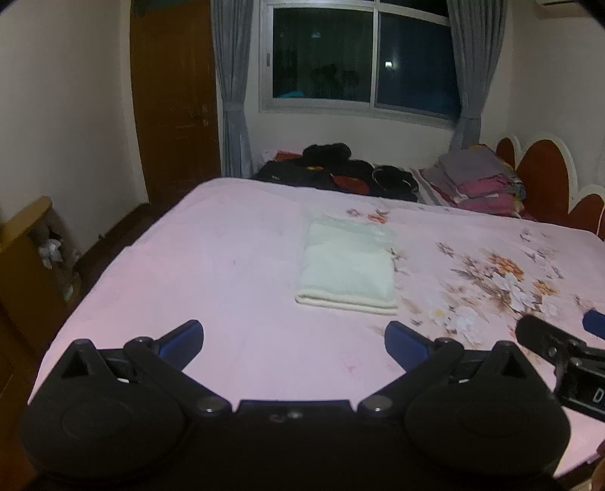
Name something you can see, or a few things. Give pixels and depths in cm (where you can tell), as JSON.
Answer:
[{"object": "pink floral bedsheet", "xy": [226, 264], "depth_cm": 56.1}, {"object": "wooden cabinet", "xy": [26, 264]}, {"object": "red scalloped headboard", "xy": [544, 170]}, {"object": "pale cream cloth", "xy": [346, 264], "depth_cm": 56.4}]

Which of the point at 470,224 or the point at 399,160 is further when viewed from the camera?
the point at 399,160

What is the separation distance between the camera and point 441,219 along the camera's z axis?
0.776 m

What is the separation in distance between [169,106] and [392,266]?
2338 mm

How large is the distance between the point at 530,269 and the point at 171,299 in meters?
0.884

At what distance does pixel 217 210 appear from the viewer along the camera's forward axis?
745 mm

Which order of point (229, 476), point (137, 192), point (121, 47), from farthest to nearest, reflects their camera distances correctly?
point (137, 192) > point (121, 47) > point (229, 476)

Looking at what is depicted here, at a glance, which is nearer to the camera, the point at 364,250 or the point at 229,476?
the point at 229,476

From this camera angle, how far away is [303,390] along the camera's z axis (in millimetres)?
348

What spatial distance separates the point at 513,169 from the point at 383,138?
109.6cm

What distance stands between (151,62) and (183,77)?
0.393 m

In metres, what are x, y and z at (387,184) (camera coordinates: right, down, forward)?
(0.523, -0.412, 1.512)

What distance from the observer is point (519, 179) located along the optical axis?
1424 millimetres

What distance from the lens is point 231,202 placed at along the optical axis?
792mm

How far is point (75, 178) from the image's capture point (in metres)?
1.663

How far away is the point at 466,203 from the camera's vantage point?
148.6cm

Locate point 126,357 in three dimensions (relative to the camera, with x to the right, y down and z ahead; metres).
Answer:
(-0.057, 0.034, 0.078)

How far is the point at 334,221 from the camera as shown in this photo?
72.1cm
